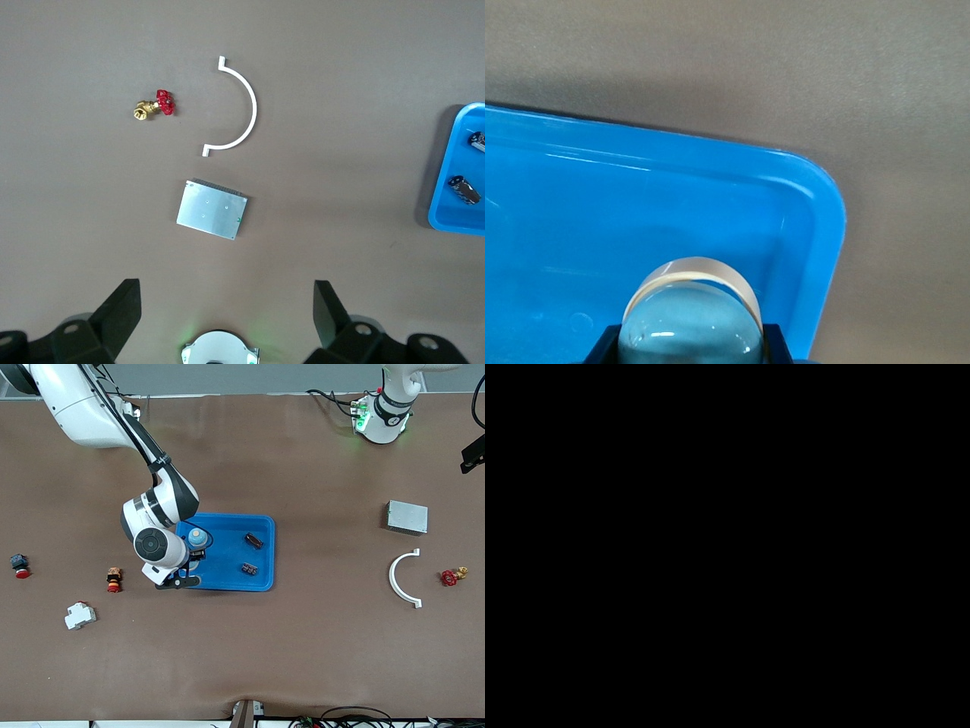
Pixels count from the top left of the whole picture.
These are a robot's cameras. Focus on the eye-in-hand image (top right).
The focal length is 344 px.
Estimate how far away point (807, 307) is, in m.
0.176
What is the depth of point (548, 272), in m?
0.212
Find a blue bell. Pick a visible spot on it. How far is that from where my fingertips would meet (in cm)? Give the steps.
Where the fingertips would meet: at (692, 338), depth ≈ 16.4 cm
Blue bell: at (692, 346), depth ≈ 11.9 cm
Ahead = object depth − fingertip depth = 11.9 − 16.4 = -4.5 cm
Right of the fingertips ≈ 0.3 cm
Down from the fingertips ≈ -1.4 cm
Total distance = √(ahead² + right² + down²) = √((-4.5)² + 0.3² + (-1.4)²) = 4.7 cm
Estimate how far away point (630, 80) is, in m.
0.175
